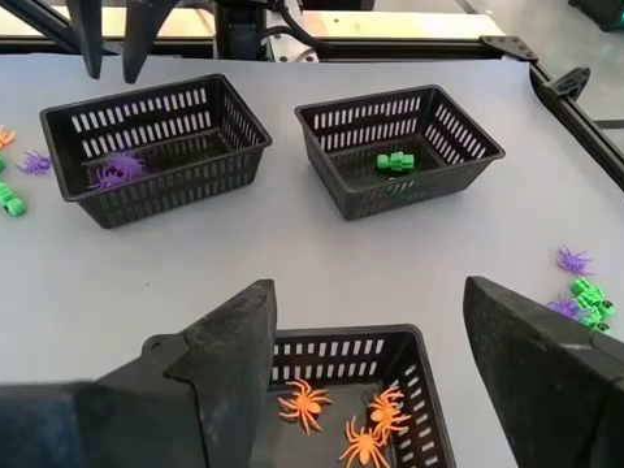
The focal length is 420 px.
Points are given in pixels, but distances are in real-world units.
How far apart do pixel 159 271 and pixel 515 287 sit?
28.0 cm

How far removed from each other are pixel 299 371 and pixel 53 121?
0.285 m

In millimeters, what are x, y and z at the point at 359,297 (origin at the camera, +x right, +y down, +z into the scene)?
(36, 48, 318)

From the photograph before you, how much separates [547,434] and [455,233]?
1.009 feet

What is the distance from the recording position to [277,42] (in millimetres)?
487

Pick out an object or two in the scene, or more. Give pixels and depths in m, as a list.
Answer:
- orange spiders (302,403): 0.260 m

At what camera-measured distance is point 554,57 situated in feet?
8.088

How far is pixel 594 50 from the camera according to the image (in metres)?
2.567

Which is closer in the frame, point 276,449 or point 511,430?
point 511,430

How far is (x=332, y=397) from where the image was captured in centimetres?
26.6

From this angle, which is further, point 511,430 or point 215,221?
point 215,221

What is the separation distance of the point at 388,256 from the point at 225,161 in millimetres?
153

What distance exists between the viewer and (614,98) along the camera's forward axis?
222.6 cm

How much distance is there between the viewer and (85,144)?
1.226ft

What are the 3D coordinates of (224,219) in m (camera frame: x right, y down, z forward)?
(-0.073, -0.013, 0.356)

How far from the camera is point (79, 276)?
31.1cm

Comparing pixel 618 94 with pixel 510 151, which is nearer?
pixel 510 151

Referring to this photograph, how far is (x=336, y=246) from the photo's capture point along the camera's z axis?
1.137ft
